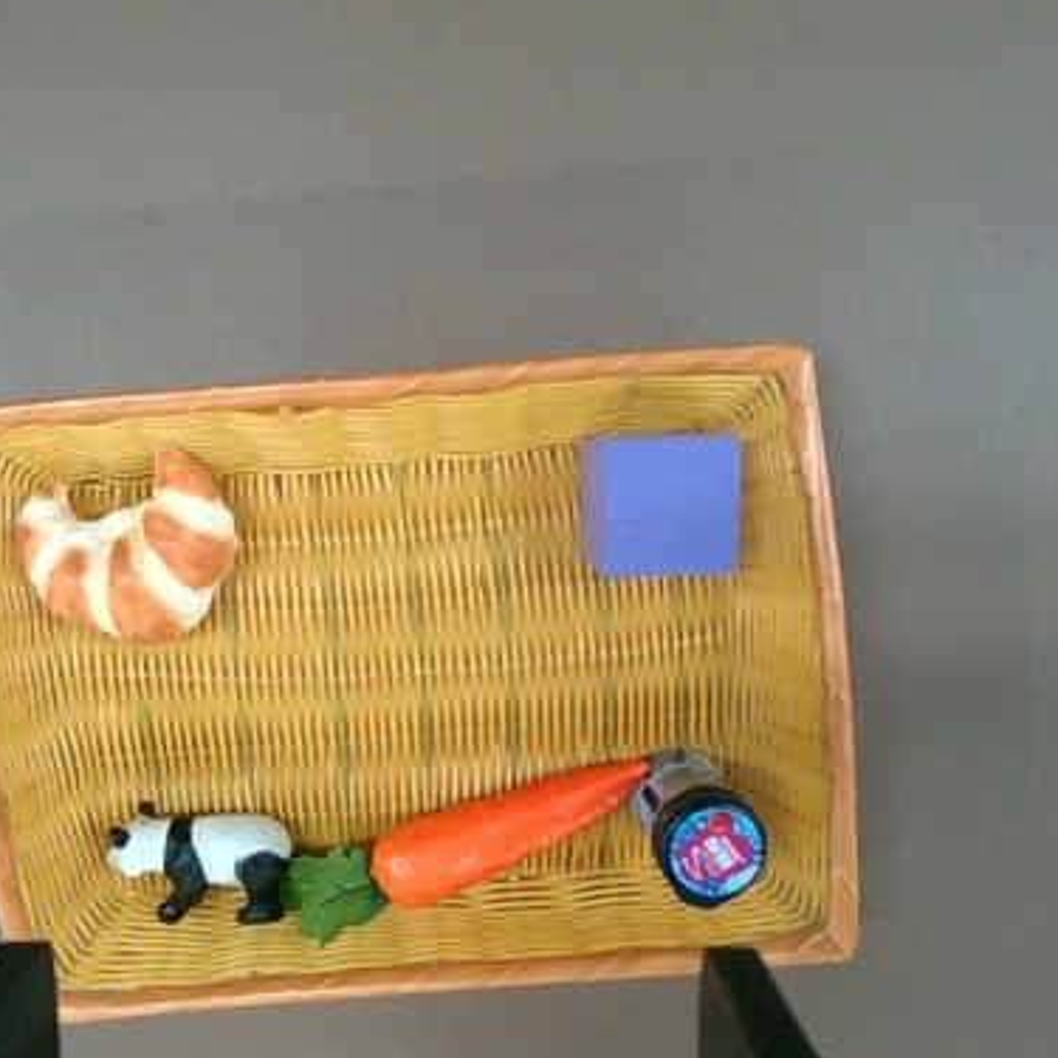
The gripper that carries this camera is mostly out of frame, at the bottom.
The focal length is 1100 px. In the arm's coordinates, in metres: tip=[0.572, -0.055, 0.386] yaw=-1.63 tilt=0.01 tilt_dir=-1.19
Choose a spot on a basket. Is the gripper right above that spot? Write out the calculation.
Basket: pixel (410, 650)
Spot straight below the gripper: (418, 660)
Gap right in the picture ≈ -0.003 m
Gap up in the picture ≈ 0.006 m
Picture right, in the arm's axes = (cos(yaw), sin(yaw)) = (cos(-1.63), sin(-1.63)) = (-0.059, -0.998)
Picture up, in the arm's axes = (-sin(yaw), cos(yaw)) = (0.998, -0.059)
Move = gap right × picture right + gap up × picture up = -0.003 × (-0.059, -0.998) + 0.006 × (0.998, -0.059) = (0.006, 0.003) m
New position = tip + move = (0.572, -0.055) + (0.006, 0.003) = (0.578, -0.052) m
Distance to move = √(0.006² + 0.003²) = 0.007 m
Lined up (within 0.02 m)? 0.007 < 0.02, so yes
